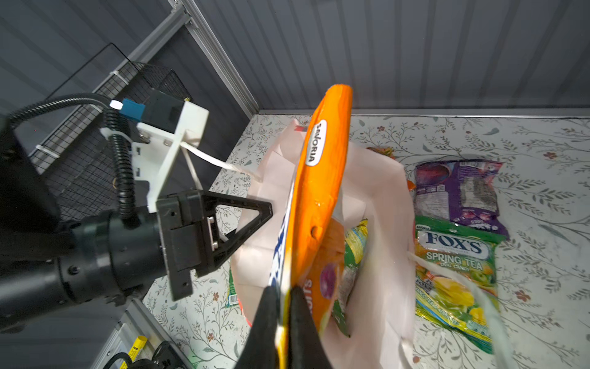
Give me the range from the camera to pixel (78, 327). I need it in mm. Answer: roughly 536 mm
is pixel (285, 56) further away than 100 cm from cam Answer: no
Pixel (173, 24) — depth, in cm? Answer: roughly 58.0 cm
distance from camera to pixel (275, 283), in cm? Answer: roughly 8.6 cm
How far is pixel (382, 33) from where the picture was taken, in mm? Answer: roughly 454 mm
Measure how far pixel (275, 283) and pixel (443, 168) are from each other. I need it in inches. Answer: roughly 18.0 in
